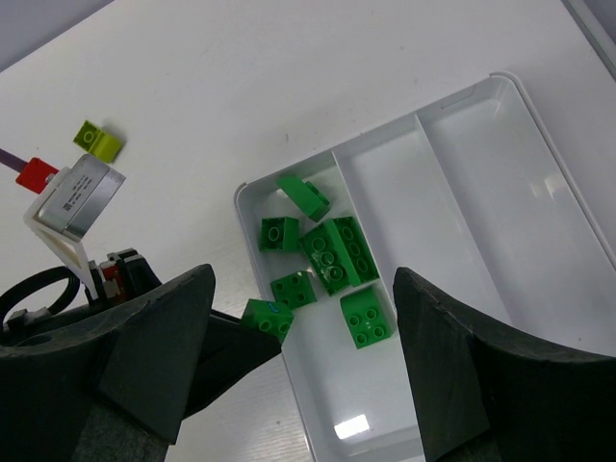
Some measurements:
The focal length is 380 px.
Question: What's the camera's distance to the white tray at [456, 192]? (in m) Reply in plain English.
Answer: The white tray at [456, 192] lies at roughly 0.342 metres from the camera.

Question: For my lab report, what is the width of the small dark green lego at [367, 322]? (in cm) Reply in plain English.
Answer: The small dark green lego at [367, 322] is approximately 3.2 centimetres in width.

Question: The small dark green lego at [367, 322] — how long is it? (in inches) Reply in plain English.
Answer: Along its longest axis, the small dark green lego at [367, 322] measures 1.8 inches.

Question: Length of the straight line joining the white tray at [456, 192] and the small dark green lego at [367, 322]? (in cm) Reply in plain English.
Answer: The real-world distance between the white tray at [456, 192] and the small dark green lego at [367, 322] is approximately 14.2 centimetres.

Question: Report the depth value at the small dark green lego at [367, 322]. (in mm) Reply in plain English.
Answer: In camera coordinates, the small dark green lego at [367, 322] has a depth of 326 millimetres.

